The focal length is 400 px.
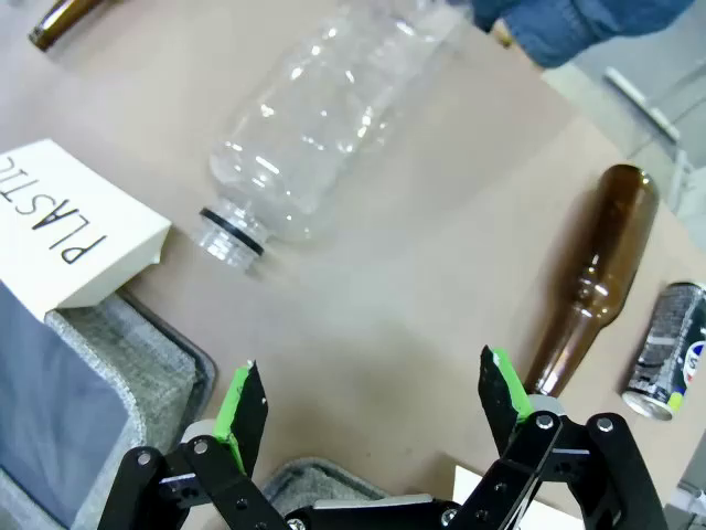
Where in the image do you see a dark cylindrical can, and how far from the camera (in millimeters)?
(664, 351), 244 millimeters

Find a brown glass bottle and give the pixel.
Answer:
(601, 277)

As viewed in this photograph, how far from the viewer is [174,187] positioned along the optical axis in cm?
24.6

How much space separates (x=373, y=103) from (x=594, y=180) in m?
0.191

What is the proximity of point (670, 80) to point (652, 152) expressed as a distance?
1.190ft

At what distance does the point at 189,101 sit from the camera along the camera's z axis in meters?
0.252

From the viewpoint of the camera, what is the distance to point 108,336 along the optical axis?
0.566ft

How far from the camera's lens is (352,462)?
24.3 cm

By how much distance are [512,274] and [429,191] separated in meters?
0.082

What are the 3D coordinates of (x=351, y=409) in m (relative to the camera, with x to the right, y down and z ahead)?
(-0.001, 0.087, 0.246)

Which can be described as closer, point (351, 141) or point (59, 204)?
point (59, 204)

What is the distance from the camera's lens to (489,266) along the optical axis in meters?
0.266

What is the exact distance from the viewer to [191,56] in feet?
0.836

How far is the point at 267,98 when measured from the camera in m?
0.255

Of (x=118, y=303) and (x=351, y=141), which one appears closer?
(x=118, y=303)

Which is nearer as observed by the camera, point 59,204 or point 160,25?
point 59,204

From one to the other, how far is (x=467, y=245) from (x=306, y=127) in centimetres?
13.5

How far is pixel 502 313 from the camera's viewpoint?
0.264m

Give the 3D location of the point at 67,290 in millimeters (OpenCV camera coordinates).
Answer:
(-126, 8, 146)
